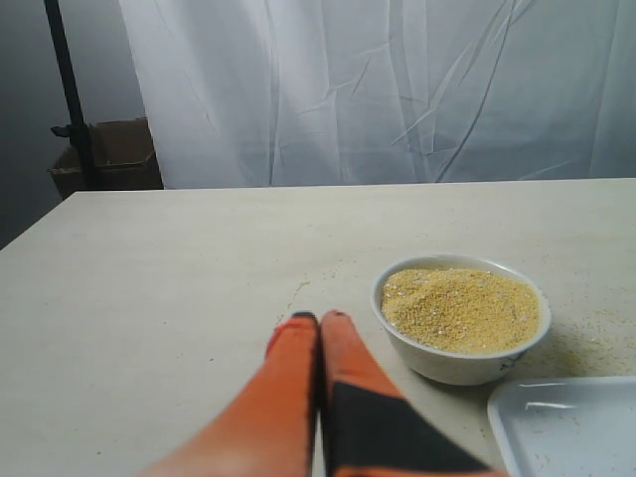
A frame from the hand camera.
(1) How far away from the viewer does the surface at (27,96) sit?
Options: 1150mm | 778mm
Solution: 1150mm
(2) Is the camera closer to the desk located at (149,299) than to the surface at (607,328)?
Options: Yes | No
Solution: No
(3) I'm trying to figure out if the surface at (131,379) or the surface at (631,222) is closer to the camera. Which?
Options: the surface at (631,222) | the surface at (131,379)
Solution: the surface at (131,379)
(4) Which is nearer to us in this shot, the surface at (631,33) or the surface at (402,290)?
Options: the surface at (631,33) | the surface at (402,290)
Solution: the surface at (402,290)
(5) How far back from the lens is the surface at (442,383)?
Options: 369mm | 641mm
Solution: 369mm
